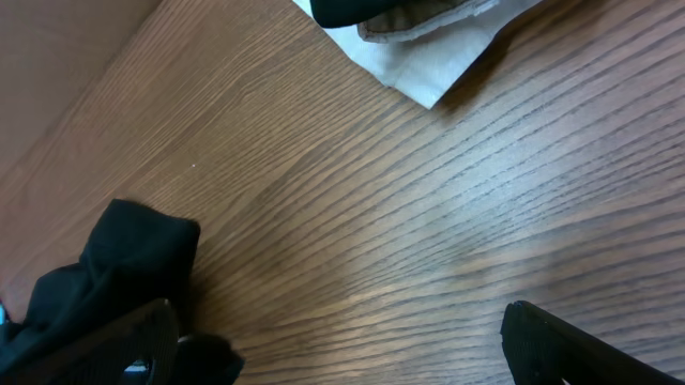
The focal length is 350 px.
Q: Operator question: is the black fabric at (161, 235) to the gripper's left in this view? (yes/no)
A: Yes
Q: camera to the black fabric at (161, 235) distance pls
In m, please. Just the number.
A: 0.354
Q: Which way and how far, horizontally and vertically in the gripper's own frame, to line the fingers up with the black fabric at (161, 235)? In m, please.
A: left by 0.184, down by 0.117
